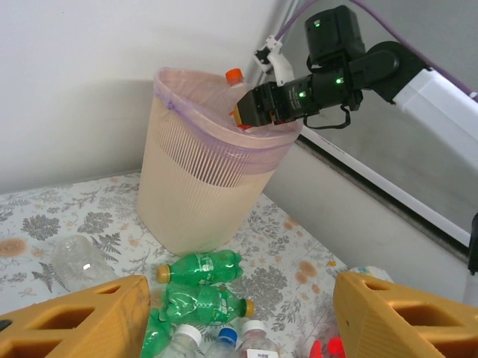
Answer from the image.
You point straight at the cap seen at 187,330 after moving 74 mm left and 305 mm down.
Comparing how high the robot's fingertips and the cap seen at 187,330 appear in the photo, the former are higher.
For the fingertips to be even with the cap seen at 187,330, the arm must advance 217 mm.
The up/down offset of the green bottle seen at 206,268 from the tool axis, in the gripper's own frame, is 292 mm down.
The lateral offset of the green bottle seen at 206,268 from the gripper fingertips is 57 mm left.
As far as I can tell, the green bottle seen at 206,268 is 516 mm from the camera.
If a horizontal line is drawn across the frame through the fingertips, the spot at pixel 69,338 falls below it.
